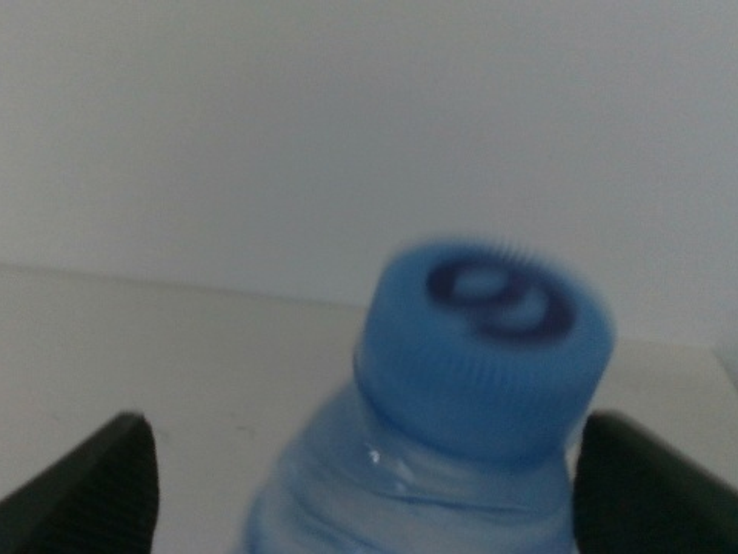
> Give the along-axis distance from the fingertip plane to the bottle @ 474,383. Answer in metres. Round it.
Roughly 0.18 m
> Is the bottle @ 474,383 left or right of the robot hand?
Right
